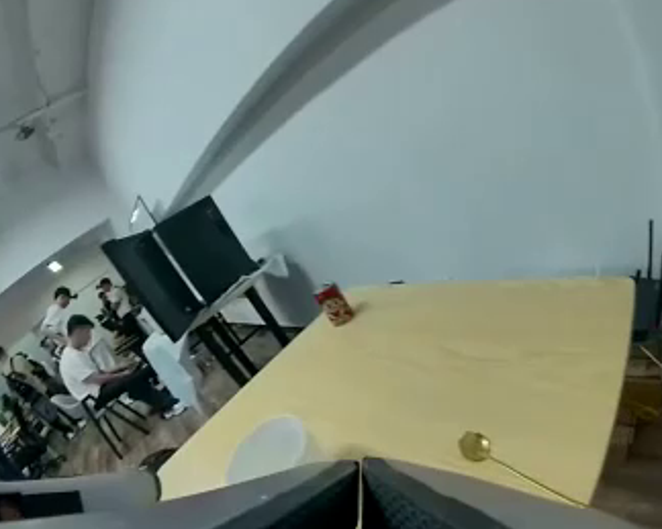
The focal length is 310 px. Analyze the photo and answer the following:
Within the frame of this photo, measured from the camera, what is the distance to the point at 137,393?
2.36 metres

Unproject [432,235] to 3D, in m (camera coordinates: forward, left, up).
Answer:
(1.174, -0.395, 0.118)

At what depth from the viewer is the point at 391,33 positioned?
2.857ft

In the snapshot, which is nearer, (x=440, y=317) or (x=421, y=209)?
(x=440, y=317)

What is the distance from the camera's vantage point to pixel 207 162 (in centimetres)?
196.2

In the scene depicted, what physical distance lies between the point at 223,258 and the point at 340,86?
1003 millimetres

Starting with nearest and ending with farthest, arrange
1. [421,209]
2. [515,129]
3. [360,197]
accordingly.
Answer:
[515,129], [421,209], [360,197]

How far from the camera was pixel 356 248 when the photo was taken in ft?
4.96

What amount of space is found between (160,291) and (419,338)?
115.4 cm

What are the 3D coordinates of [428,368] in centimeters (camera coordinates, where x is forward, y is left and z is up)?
(37.4, -12.6, -13.6)

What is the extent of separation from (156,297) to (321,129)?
95.4 centimetres

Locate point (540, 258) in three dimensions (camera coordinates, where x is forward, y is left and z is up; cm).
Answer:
(90.3, -70.0, 3.6)

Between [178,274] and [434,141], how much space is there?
1291 millimetres

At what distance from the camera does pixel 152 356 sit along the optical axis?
156.7 cm

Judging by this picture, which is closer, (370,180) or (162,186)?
(370,180)

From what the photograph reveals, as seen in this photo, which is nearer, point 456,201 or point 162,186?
point 456,201

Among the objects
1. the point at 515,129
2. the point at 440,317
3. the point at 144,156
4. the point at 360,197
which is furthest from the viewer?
the point at 144,156

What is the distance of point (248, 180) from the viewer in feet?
5.96

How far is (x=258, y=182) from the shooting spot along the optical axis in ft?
5.77

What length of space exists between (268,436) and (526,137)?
3.125 ft

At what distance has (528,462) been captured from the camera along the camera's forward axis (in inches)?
7.71

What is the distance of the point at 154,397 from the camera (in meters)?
2.40

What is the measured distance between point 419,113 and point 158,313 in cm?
117.8
